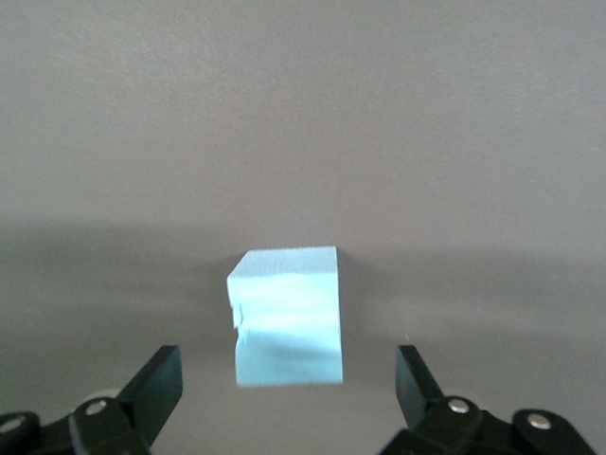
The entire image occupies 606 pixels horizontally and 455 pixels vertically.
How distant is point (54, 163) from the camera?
0.233m

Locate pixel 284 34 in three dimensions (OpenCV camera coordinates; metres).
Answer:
(-0.013, -0.116, 0.217)

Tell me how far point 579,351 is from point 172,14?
34.6cm

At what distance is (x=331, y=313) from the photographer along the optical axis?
0.188 m

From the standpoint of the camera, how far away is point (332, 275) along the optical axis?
18.6 cm

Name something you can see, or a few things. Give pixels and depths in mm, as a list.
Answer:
- block (289, 318): 187 mm

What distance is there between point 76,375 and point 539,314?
329mm

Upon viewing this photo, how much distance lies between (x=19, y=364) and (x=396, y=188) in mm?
292

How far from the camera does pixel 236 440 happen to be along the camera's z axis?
270mm

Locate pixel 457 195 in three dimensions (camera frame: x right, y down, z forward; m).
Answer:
(0.097, -0.021, 0.234)

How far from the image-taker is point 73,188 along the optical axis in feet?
0.774

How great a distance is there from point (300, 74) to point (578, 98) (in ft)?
0.558

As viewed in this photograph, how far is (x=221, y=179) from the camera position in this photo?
9.21 inches

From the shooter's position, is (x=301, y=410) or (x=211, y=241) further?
(x=301, y=410)

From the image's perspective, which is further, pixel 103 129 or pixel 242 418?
pixel 242 418

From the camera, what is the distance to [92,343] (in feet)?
0.843

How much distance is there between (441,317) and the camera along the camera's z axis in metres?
0.250

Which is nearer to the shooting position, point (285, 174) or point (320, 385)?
point (285, 174)
